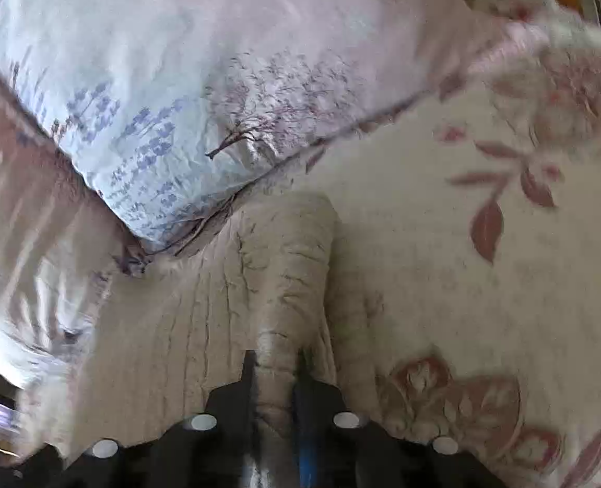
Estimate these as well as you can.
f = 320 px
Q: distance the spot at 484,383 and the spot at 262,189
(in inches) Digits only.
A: 9.5
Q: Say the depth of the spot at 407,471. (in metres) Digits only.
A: 0.062
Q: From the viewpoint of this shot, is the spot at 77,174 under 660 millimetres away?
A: Yes
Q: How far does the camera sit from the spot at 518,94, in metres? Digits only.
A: 0.184
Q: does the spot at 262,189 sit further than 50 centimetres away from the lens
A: No
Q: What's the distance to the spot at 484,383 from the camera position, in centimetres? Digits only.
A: 11.2
